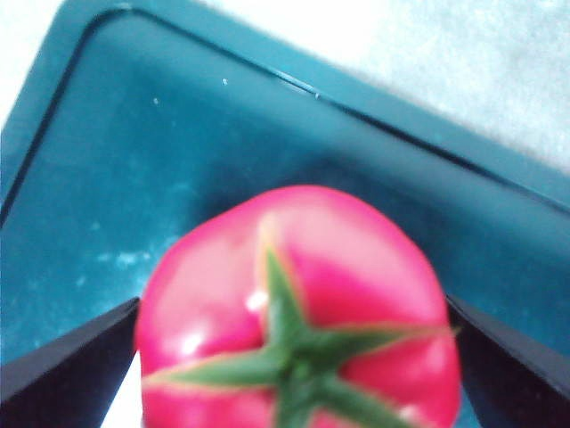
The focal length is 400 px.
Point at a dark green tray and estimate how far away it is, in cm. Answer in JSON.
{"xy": [158, 113], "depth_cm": 14.0}
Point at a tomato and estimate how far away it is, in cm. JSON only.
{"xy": [296, 312], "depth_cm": 7.5}
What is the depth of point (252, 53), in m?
0.138
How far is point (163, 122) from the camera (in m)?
0.140
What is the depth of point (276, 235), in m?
0.082
